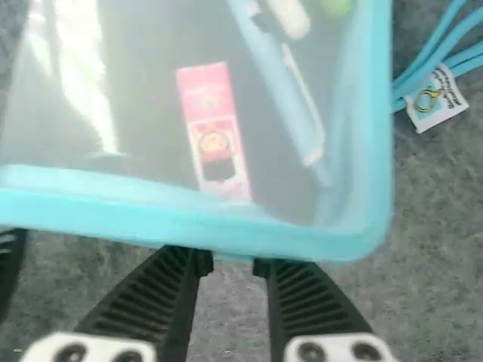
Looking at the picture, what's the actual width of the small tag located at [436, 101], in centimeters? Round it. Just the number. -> 3
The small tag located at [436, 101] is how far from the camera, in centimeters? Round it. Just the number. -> 20
